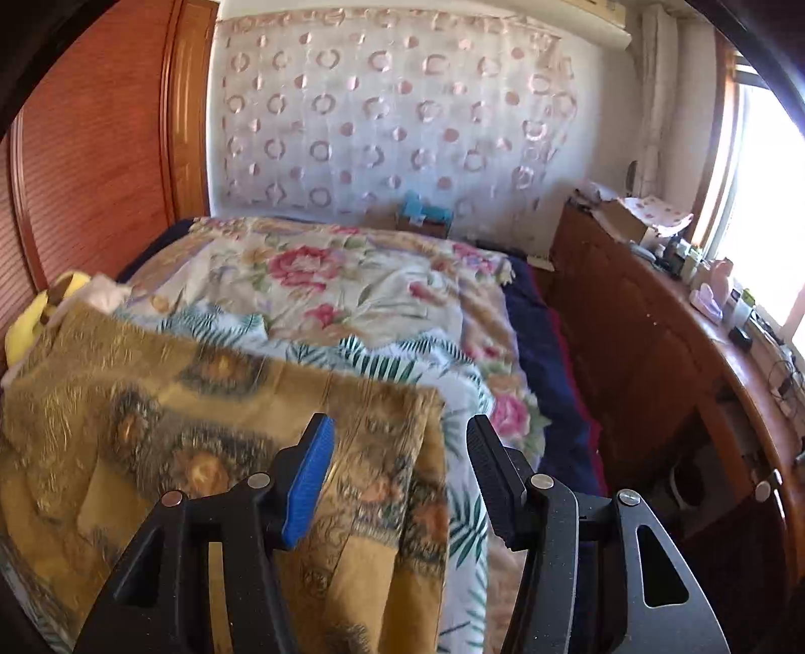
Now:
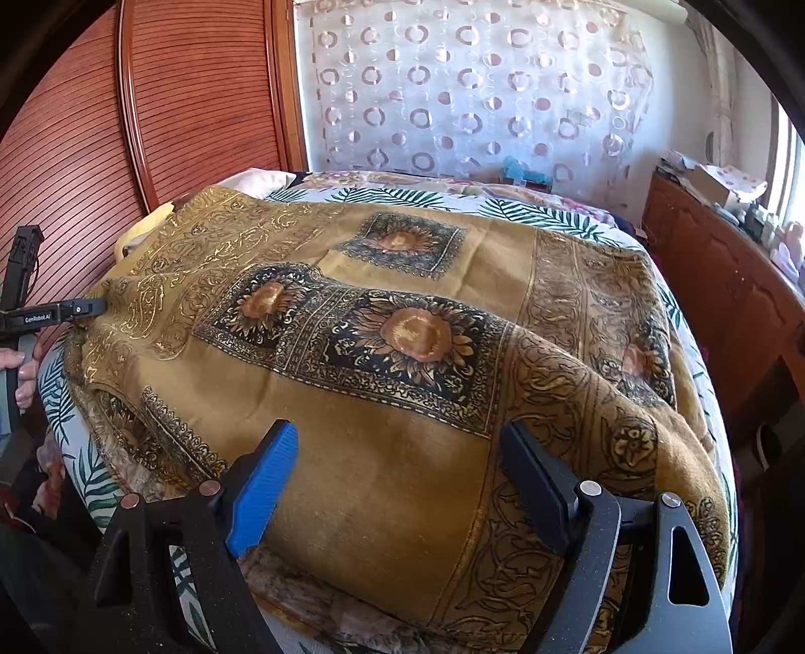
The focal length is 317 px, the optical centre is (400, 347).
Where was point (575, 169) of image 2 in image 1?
[479, 203]
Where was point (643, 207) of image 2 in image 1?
[551, 239]
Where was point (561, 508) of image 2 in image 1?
on the gripper
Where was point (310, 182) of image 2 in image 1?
[194, 235]
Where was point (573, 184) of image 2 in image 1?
[476, 219]
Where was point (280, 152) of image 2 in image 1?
[167, 200]
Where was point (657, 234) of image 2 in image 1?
[566, 265]
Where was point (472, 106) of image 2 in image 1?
[375, 137]
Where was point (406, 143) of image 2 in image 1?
[304, 178]
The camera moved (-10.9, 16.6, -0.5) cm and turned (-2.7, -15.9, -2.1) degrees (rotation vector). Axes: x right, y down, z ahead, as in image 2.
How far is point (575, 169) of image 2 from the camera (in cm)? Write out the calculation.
Match in image 1: (479, 203)
Lens distortion: too large to triangulate
Depth: about 142.3 cm
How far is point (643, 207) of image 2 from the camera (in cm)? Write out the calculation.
Match in image 1: (551, 239)
Lens distortion: too large to triangulate
Depth: about 138.8 cm
